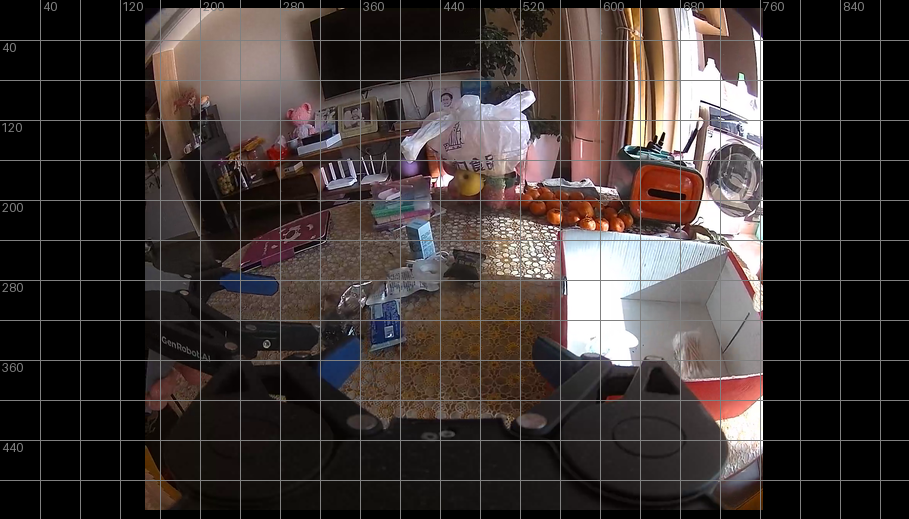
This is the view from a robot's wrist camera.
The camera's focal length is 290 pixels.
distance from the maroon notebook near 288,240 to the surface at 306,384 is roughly 66.9 centimeters
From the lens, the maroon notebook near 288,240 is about 62.4 centimeters away.
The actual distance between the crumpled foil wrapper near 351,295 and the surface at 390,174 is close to 167.6 centimeters.
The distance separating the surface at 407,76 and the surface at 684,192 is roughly 178.0 centimeters.
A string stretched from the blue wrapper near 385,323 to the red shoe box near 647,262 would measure 36.9 centimeters.
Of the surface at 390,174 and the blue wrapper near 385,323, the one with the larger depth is the surface at 390,174.
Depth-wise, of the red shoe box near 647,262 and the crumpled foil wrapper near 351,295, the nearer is the red shoe box.
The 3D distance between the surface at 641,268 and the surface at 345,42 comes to 212.3 centimeters.
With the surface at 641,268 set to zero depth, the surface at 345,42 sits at 107.2 centimeters.
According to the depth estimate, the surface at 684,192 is 43.6 centimeters from the camera.
